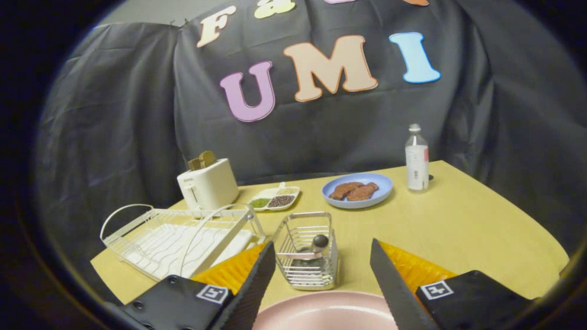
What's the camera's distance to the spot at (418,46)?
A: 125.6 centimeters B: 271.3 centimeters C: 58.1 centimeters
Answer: C: 58.1 centimeters
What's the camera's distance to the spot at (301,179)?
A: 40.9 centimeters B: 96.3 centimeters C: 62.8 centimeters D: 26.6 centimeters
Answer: B: 96.3 centimeters
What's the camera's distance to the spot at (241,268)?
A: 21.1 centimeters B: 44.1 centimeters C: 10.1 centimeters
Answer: C: 10.1 centimeters
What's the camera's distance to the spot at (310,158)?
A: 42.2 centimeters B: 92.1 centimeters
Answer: B: 92.1 centimeters
